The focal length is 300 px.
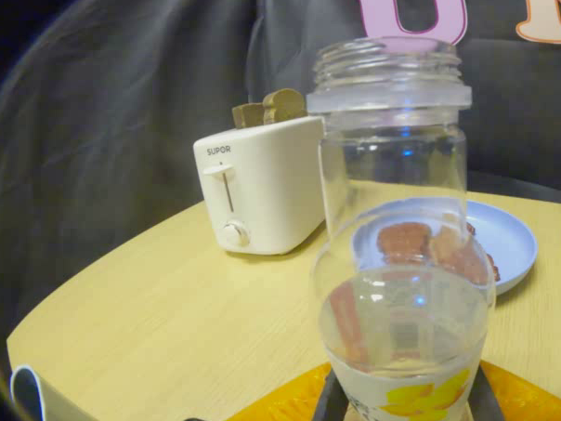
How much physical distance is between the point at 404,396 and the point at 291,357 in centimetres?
14.0

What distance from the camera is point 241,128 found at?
0.397 meters

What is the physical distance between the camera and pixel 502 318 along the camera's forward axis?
6.51 inches

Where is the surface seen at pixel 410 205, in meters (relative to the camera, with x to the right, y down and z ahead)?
(0.031, -0.002, 0.069)

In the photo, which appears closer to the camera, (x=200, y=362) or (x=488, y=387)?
(x=488, y=387)

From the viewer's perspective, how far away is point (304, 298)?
265 mm

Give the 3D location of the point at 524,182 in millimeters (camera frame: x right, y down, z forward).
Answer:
(465, -81, 455)

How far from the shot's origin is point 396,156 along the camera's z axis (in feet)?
0.219

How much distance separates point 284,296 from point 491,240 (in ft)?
0.736

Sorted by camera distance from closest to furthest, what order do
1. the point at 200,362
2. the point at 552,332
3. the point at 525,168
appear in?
the point at 552,332 < the point at 200,362 < the point at 525,168

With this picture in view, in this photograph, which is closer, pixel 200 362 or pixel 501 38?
pixel 200 362

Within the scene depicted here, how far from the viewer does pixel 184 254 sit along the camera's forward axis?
436 mm

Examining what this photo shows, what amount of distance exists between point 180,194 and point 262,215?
1.591ft

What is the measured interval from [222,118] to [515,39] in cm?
72.3

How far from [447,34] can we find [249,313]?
635 mm

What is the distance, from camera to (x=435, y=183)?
2.63 inches

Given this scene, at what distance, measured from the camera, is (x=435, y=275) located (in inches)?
2.74

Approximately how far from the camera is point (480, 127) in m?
0.483

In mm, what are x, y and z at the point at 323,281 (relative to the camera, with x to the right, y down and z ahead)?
(12, 24, 88)

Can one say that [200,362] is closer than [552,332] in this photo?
No

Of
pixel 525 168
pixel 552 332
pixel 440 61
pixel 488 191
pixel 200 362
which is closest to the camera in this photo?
pixel 440 61

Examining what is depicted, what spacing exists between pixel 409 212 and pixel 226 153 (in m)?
0.285

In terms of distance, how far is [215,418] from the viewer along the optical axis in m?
0.163
